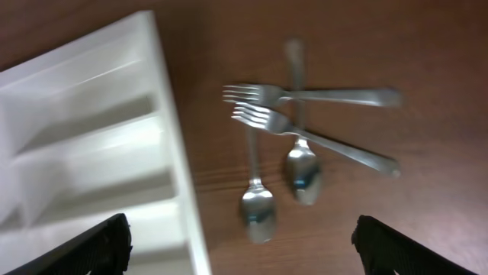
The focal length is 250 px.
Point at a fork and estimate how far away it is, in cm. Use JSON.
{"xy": [258, 117], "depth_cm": 30.4}
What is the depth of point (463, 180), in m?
0.255
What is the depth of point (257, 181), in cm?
30.8
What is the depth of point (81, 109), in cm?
36.6
